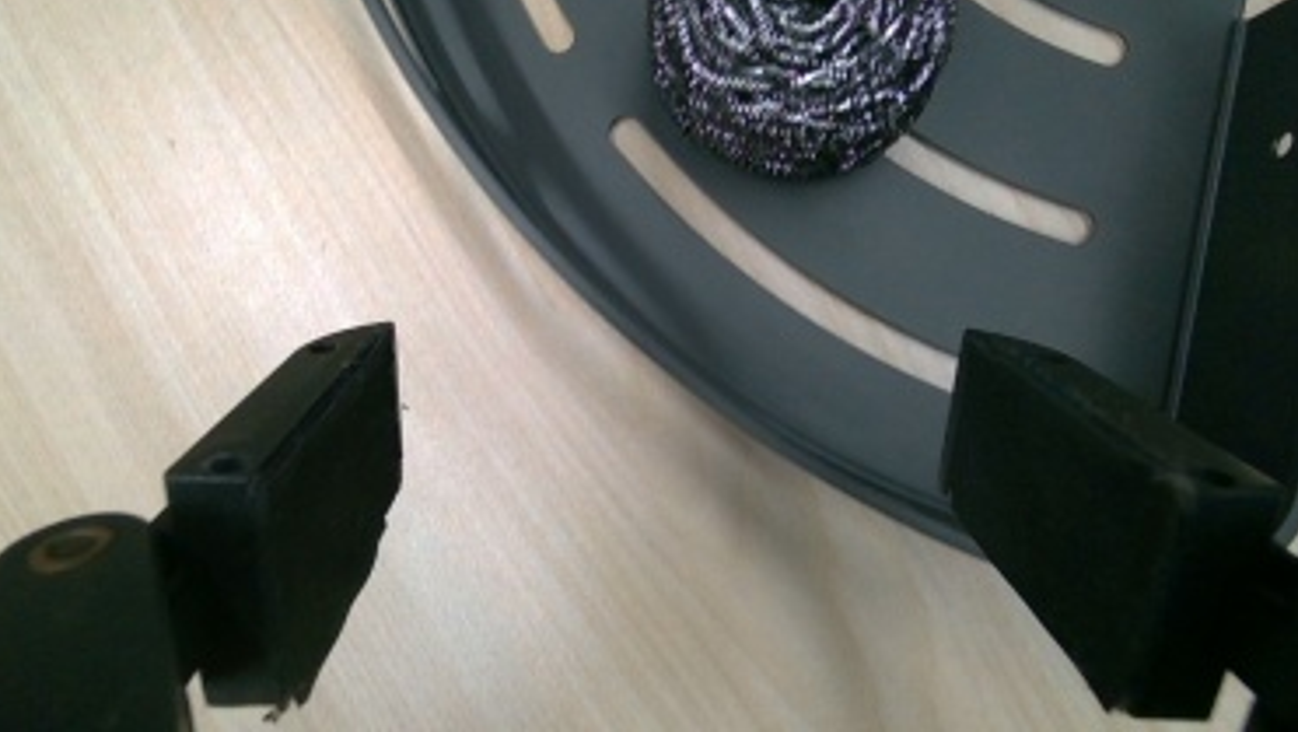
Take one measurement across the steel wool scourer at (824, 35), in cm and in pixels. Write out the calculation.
Actual size ≈ 5.5 cm
Endpoints: (652, 35), (949, 35)
Apparent size = 949 - 652 = 297 px
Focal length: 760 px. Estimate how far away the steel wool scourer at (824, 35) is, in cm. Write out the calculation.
Depth = focal length * actual size / apparent size = 760 * 5.5 / 297 = 14.1 cm
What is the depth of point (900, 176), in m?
0.173
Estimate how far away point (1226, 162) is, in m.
0.164
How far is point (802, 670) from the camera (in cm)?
17.5
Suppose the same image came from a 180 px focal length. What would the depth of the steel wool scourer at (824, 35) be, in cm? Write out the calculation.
Depth = focal length * actual size / apparent size = 180 * 5.5 / 297 = 3.3 cm
